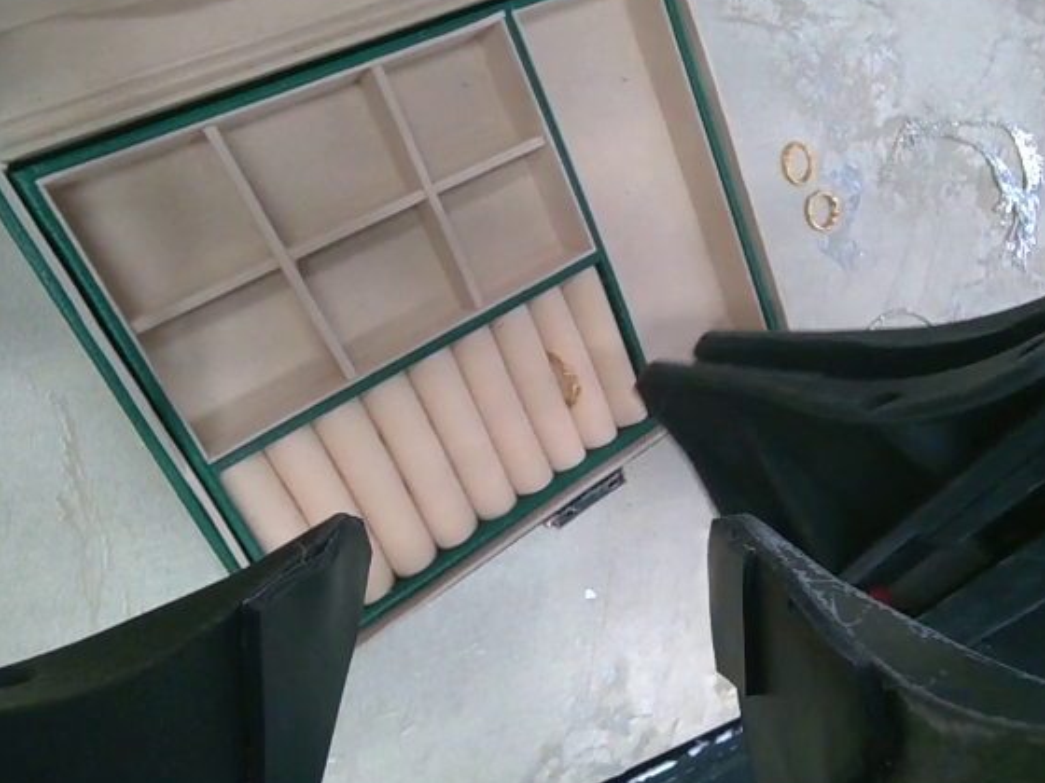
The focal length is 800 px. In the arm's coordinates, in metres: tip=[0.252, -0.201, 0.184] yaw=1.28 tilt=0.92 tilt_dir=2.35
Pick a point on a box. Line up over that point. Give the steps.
Box: pixel (349, 161)
Going straight down, the gripper lands at: (356, 456)
Error right in the picture ≈ 0.001 m
Error up in the picture ≈ 0.092 m
Picture right, in the arm's axes = (cos(yaw), sin(yaw)) = (cos(1.28), sin(1.28)) = (0.287, 0.958)
Picture up, in the arm's axes = (-sin(yaw), cos(yaw)) = (-0.958, 0.287)
Move = error right × picture right + error up × picture up = 0.001 × (0.287, 0.958) + 0.092 × (-0.958, 0.287) = (-0.088, 0.027) m
Target = tip + move = (0.252, -0.201) + (-0.088, 0.027) = (0.164, -0.174) m
Distance to move = √((-0.088)² + 0.027²) = 0.092 m
Lined up already (within 0.02 m)? 0.092 ≥ 0.02, so no
